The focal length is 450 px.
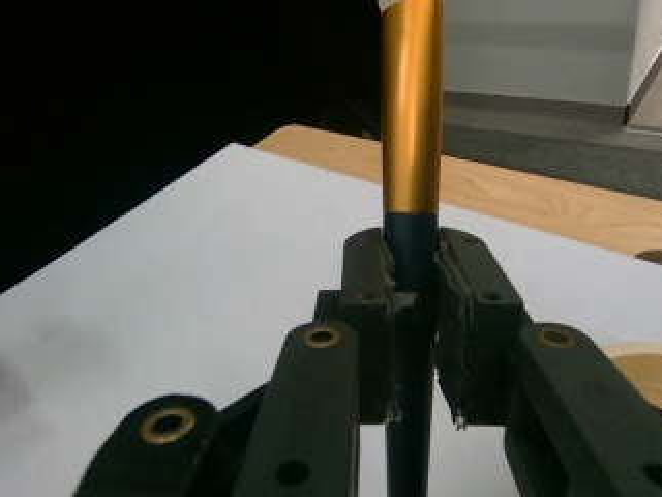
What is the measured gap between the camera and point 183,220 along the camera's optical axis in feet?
1.750

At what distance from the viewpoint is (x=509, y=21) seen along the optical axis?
1.521 m

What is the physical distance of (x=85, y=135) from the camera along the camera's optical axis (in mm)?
1036

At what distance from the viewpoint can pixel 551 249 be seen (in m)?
0.344

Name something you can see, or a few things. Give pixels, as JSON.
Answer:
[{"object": "gold band", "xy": [410, 114]}]

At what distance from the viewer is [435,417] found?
0.896 ft

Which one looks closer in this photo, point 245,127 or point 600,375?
point 600,375

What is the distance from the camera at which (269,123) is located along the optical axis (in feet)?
4.626

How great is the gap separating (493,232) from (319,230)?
0.166 metres

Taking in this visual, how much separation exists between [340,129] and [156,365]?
54.80 inches

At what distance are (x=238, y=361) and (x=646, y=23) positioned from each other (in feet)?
5.548

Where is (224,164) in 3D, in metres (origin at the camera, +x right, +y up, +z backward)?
(-0.140, 0.111, -0.610)

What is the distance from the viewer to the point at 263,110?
4.525 feet

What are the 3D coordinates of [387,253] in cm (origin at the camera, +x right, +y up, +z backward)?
(1.2, -0.1, -9.6)

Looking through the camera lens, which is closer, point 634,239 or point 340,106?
point 634,239

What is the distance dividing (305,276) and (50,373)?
23.1 centimetres

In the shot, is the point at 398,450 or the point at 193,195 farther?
the point at 193,195

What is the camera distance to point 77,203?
1062 mm
